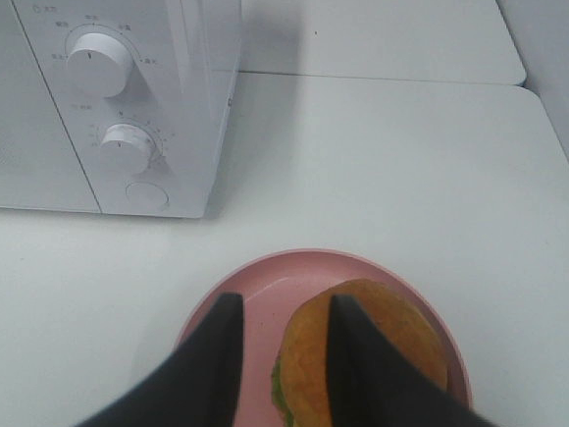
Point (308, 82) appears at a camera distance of 58.9 centimeters.
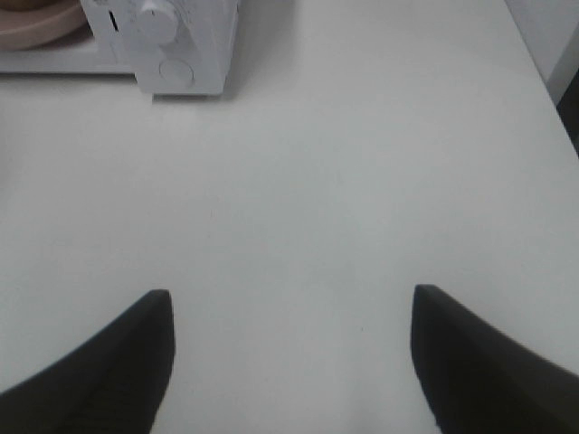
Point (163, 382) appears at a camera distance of 10.7 centimeters.
